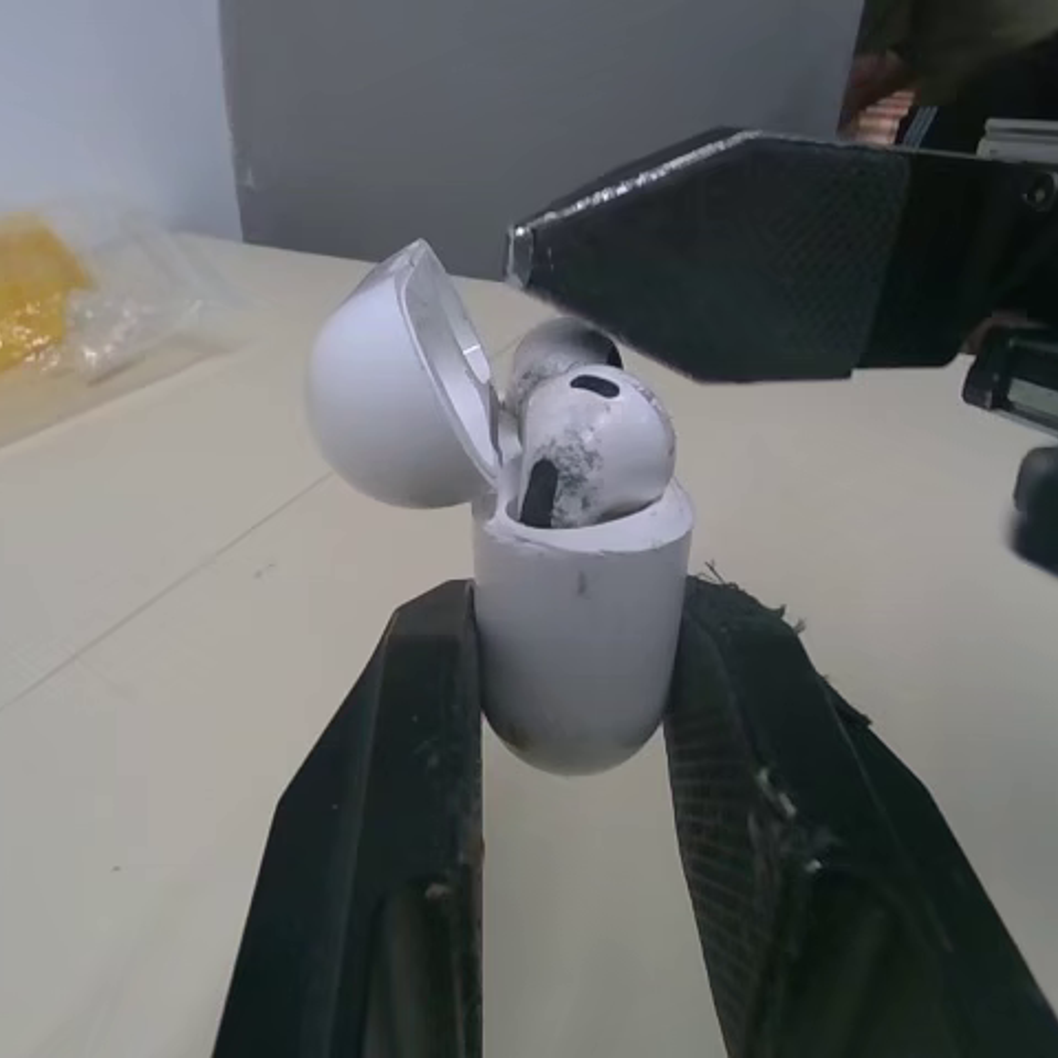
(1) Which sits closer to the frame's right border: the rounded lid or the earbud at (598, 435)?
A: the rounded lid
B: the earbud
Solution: B
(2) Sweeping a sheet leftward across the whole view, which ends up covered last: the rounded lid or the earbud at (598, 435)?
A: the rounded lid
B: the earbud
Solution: A
